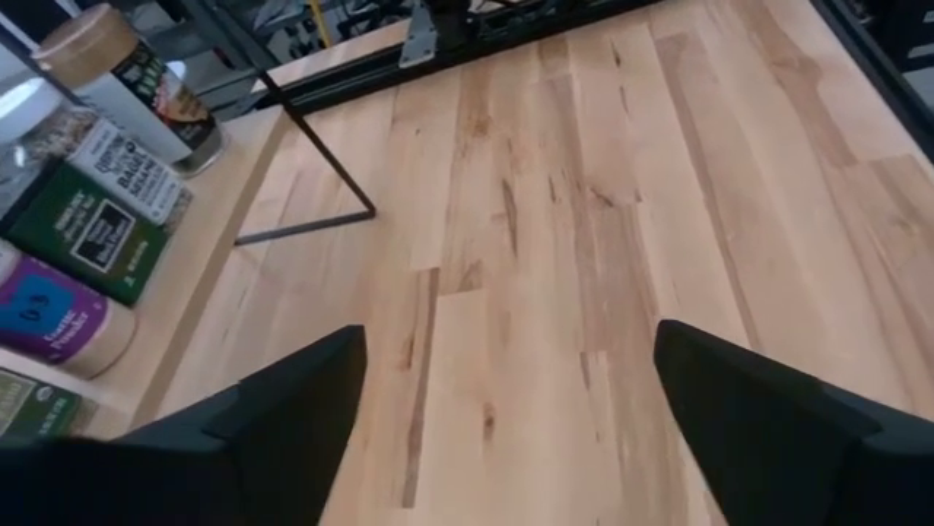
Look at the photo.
The sideways correction needed to align the end effector with the tan-lidded spice jar at (x=92, y=53) is 25.5cm to the left.
The sideways correction needed to align the end effector with the lid at (x=31, y=101) is 26.0cm to the left.
To line up on the tan-lidded spice jar at (x=92, y=53), the camera view shows the gripper should go up.
